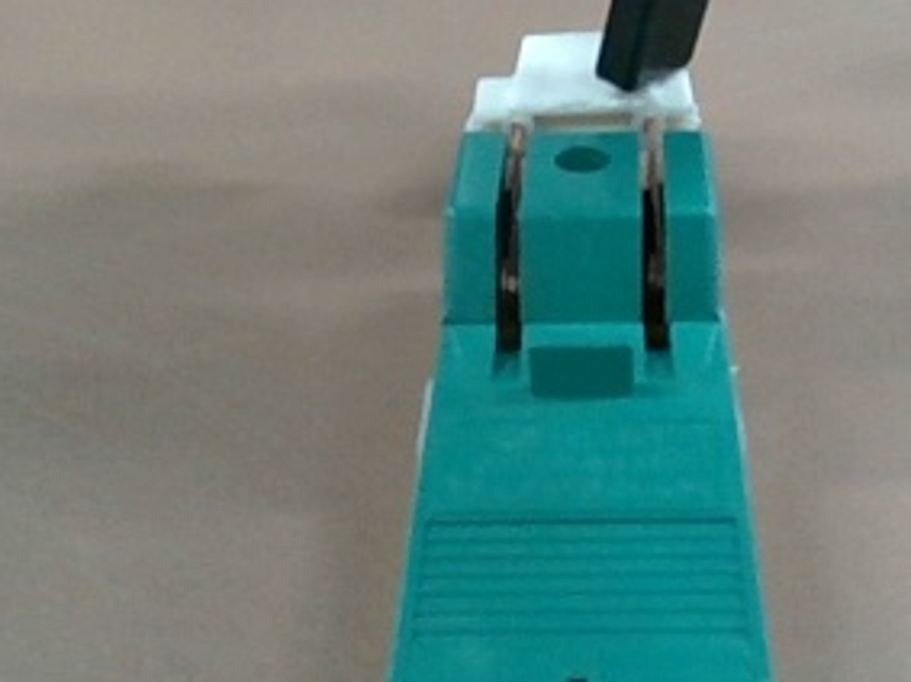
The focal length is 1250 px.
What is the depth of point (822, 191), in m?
0.284
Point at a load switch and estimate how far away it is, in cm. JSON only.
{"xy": [577, 522], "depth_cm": 15.5}
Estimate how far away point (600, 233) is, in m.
0.184
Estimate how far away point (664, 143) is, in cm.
20.0
